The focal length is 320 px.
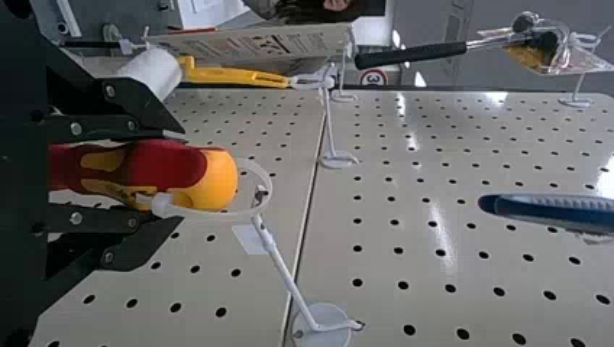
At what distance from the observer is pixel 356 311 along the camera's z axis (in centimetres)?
18.6

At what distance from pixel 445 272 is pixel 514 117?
28.9 cm

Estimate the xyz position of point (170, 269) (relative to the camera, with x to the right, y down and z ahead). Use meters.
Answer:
(-0.098, 0.067, 0.215)

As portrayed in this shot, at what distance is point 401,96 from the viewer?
1.541 feet

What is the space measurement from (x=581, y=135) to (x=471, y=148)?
5.29 inches

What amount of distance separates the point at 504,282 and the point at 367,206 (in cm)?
11.0

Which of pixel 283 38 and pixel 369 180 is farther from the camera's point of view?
pixel 283 38

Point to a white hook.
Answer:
[286,278]

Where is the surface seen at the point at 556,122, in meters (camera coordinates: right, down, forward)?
(0.300, -0.061, 0.382)

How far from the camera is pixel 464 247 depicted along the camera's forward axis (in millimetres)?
223

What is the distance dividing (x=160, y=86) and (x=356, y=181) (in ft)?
0.659

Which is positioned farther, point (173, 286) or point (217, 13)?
point (217, 13)

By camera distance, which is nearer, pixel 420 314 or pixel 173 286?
pixel 420 314

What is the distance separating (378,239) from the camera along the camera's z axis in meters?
0.233

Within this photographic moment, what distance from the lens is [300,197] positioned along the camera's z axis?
0.279m

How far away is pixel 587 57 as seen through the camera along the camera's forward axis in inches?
14.18

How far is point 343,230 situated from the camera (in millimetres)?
242

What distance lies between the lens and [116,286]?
0.205 metres
